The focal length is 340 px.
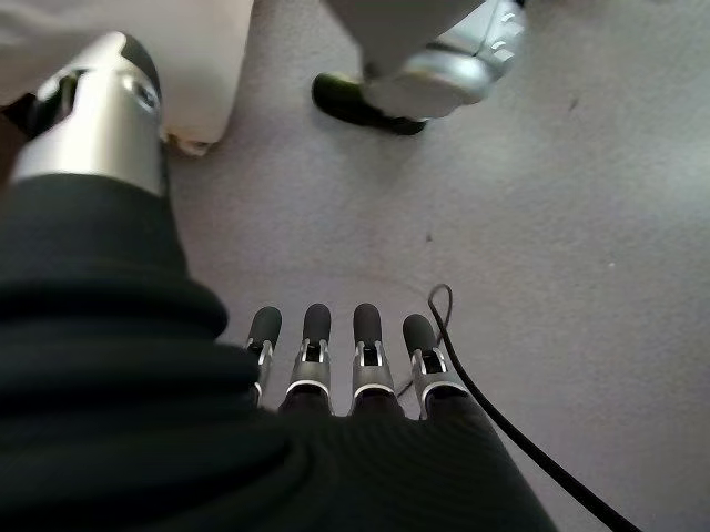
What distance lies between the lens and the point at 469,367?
1.927 ft

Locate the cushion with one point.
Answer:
(210, 57)

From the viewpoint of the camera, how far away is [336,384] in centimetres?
59.5

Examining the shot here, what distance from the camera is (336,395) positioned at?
1.964 ft

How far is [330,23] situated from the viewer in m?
0.503

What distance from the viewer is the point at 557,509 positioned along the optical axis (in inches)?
24.68
